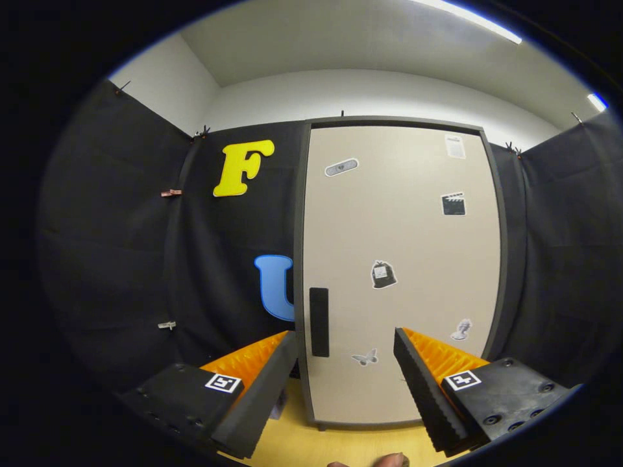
[INFO] the shoe cabinet @ 399,272 z-depth: 12.7 in.
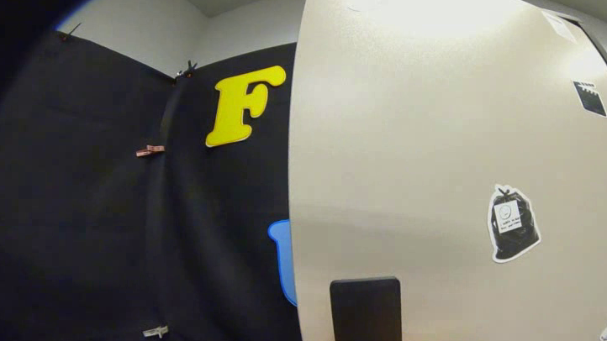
[INFO] point 262,213 z-depth: 29.6 in.
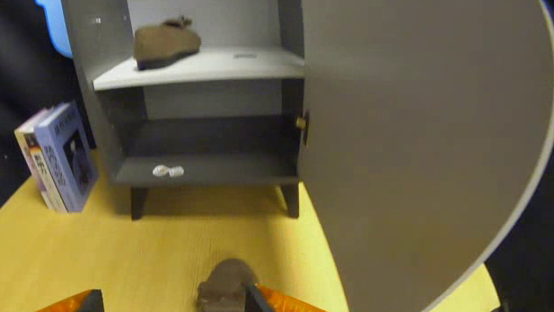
[INFO] the yellow wood-grain floor @ 130,268 z-depth: 17.2 in.
